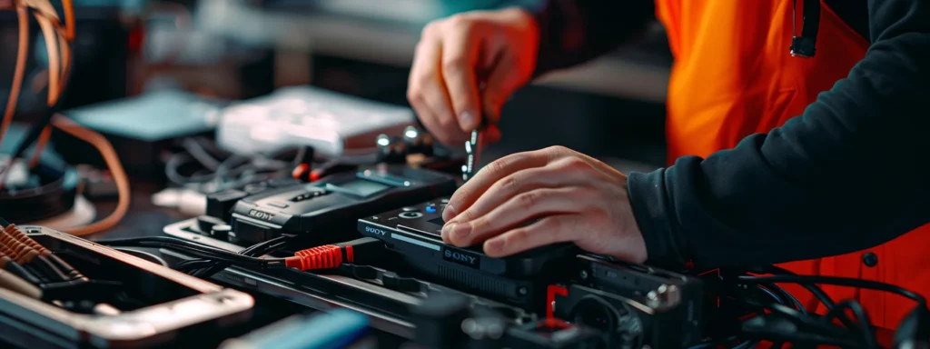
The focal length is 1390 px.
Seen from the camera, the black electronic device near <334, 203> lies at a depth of 1183 mm.
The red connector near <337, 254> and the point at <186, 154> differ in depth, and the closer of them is the red connector near <337, 254>.
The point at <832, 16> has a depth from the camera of 1256 mm.
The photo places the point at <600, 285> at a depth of 1018 mm.
